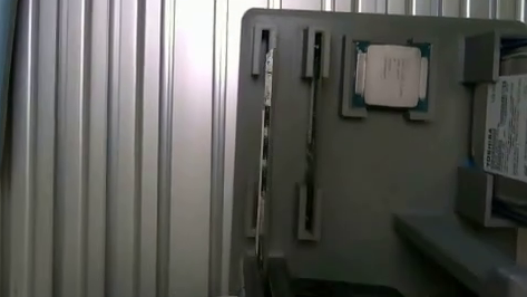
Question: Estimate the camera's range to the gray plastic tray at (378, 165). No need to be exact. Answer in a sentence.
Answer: The gray plastic tray at (378, 165) has a depth from the camera of 0.32 m.

